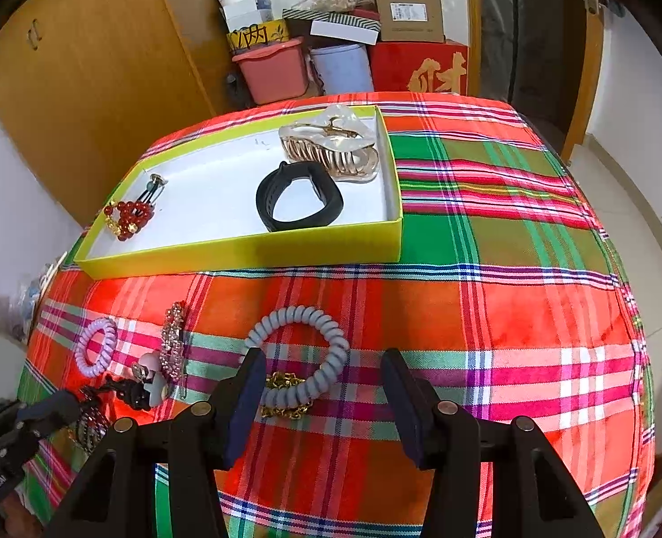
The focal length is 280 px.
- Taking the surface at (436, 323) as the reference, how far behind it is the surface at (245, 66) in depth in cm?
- 54.0 cm
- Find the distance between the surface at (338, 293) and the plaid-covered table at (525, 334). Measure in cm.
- 10.6 cm
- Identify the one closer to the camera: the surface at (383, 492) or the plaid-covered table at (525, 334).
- the surface at (383, 492)
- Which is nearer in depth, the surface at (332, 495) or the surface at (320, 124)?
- the surface at (332, 495)
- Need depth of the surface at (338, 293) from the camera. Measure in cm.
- 14.9 cm
